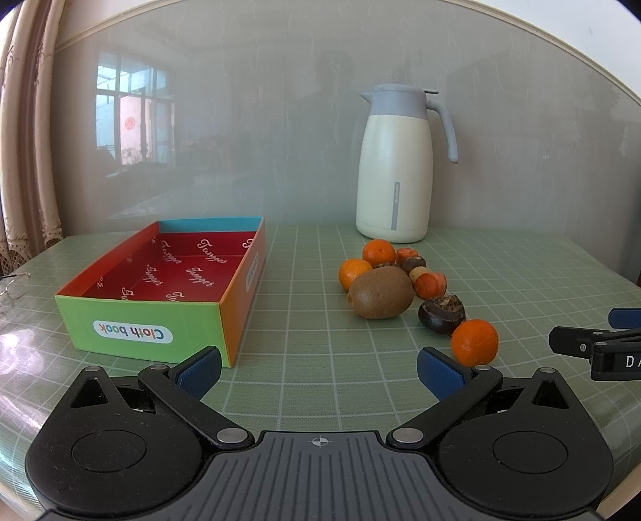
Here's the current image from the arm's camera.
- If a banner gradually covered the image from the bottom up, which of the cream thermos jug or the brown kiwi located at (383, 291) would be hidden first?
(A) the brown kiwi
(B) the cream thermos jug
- A
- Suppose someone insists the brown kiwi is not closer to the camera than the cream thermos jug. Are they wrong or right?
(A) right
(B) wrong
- B
